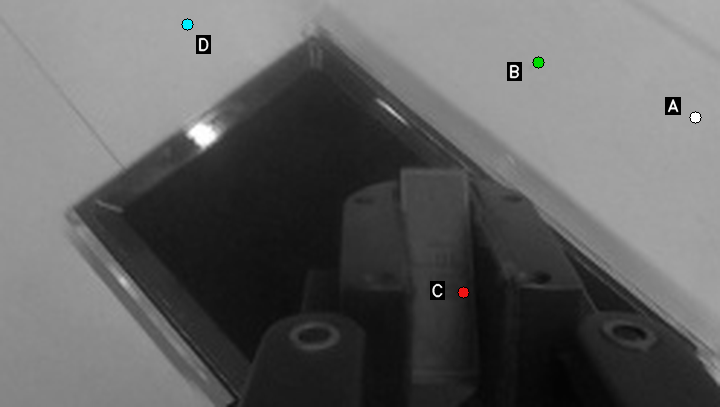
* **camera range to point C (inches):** 4
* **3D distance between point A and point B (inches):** 2
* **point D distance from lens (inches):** 8
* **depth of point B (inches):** 8
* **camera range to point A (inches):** 7
